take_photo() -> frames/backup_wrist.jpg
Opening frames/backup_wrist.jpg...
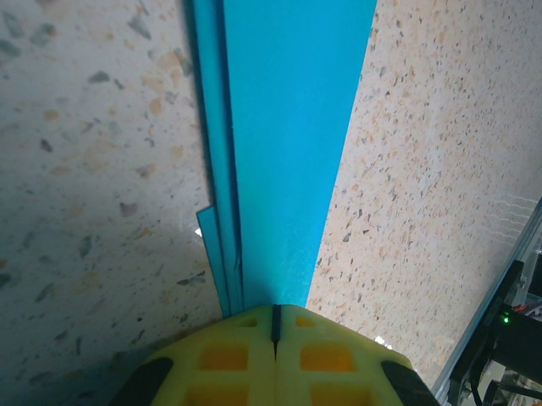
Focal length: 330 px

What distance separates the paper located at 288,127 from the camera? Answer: 77 mm
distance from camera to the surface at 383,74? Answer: 102 mm
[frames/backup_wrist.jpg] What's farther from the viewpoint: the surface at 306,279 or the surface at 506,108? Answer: The surface at 506,108
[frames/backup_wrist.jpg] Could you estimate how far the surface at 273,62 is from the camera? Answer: 69 mm
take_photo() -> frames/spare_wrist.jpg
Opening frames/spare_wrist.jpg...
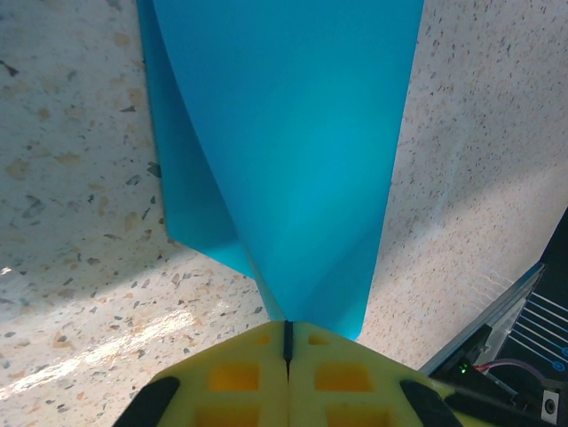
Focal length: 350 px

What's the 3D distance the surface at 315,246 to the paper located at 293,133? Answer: 50 mm
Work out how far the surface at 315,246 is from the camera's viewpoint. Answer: 140 mm
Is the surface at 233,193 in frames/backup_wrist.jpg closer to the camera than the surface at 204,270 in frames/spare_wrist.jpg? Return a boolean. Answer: True
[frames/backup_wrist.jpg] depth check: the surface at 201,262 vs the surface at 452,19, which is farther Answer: The surface at 452,19
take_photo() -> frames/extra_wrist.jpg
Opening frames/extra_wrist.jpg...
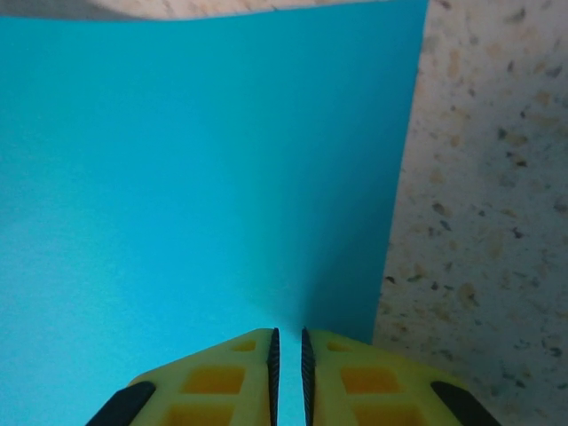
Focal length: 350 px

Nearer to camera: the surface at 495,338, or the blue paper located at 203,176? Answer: The surface at 495,338
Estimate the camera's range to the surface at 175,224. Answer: 113 mm
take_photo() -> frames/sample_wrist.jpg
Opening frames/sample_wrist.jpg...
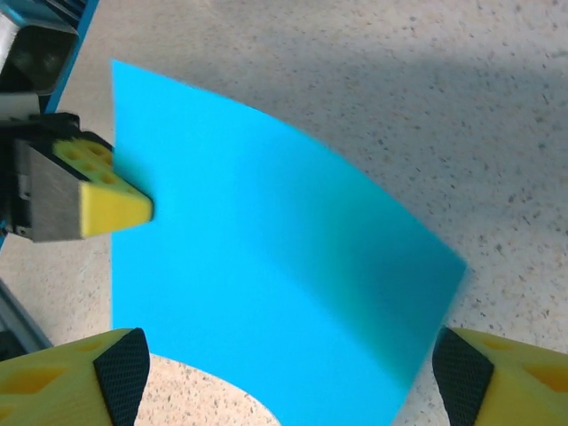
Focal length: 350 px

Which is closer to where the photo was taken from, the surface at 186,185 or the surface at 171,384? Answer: The surface at 186,185
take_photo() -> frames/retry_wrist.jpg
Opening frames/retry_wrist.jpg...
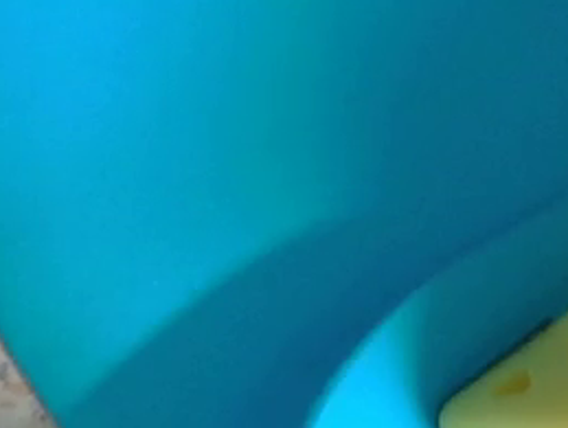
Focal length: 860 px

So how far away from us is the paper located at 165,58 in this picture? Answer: 120 mm
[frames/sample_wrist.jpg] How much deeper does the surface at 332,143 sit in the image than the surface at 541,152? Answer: 82 mm
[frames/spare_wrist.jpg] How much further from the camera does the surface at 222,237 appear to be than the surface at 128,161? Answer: 26 mm
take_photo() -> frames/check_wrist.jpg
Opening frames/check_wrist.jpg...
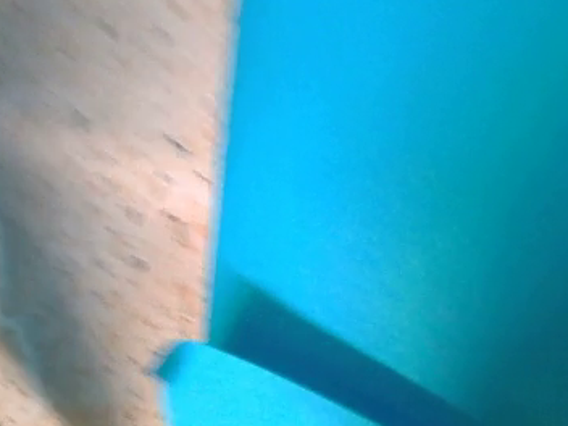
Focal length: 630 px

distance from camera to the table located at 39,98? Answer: 177 mm
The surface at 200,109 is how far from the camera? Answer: 129 mm
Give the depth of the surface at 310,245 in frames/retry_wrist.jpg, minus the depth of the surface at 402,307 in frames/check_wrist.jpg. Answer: 25 mm
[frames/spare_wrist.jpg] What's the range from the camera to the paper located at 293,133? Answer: 109 mm
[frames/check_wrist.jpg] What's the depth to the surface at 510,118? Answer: 83 mm
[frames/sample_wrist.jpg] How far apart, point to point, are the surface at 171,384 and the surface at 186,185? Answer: 230 mm
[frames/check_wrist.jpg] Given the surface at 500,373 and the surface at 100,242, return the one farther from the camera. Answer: The surface at 100,242
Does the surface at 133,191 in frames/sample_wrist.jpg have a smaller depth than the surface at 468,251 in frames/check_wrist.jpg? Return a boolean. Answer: False
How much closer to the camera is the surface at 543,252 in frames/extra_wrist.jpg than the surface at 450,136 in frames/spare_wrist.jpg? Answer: 114 mm
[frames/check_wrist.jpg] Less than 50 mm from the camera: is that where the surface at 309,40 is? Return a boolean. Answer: False
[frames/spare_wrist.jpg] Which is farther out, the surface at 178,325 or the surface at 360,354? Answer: The surface at 178,325
